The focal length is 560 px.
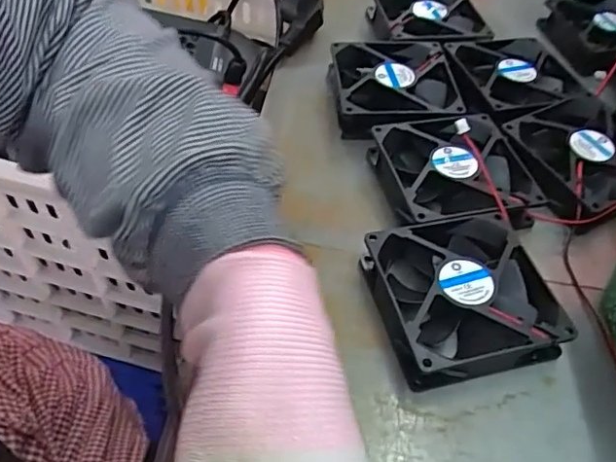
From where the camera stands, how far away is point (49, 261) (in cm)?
62.4

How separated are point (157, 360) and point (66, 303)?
5.07 inches

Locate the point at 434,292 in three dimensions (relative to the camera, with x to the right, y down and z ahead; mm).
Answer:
(70, 34, 310)

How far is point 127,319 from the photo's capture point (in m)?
0.65

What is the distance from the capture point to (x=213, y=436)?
0.513ft

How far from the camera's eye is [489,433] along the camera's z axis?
28.3 cm

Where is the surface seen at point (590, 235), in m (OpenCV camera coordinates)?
(0.189, 0.003, 0.375)

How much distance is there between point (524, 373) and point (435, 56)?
0.26m

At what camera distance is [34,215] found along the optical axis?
565 millimetres

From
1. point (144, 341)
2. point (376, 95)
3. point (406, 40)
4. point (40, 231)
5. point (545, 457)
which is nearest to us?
point (545, 457)

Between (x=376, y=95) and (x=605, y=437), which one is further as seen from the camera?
(x=376, y=95)

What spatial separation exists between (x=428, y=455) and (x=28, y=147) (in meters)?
0.24

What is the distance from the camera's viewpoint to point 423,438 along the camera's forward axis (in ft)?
0.92

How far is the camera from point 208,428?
0.518 ft

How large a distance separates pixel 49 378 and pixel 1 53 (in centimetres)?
25.8

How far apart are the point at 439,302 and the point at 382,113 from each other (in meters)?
0.16

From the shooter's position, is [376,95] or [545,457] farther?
[376,95]

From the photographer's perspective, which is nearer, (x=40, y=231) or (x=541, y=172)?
(x=541, y=172)

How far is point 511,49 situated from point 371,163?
0.592 ft

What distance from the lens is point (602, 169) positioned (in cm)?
38.8

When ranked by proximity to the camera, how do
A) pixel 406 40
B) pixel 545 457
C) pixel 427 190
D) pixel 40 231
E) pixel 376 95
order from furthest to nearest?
pixel 40 231 > pixel 406 40 > pixel 376 95 > pixel 427 190 > pixel 545 457

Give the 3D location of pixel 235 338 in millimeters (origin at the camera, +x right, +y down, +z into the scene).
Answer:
(-22, 33, 169)

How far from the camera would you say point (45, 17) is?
0.785 feet
